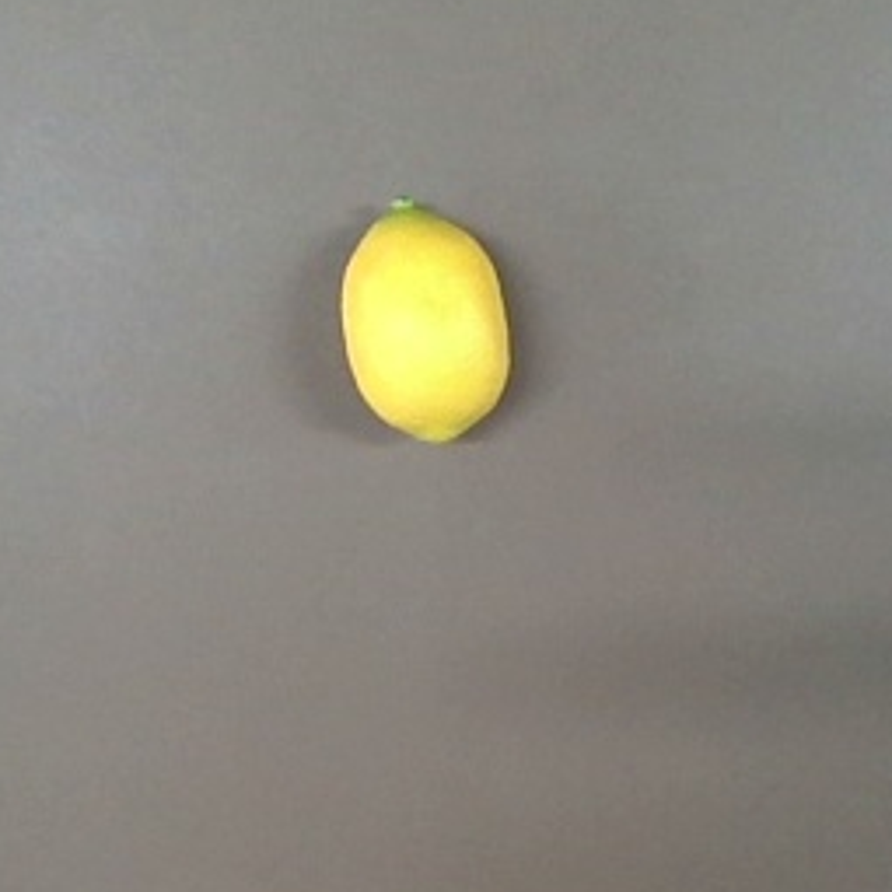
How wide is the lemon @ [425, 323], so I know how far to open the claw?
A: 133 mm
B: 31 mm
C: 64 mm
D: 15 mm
C
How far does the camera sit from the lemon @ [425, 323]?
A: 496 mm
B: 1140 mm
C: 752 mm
A
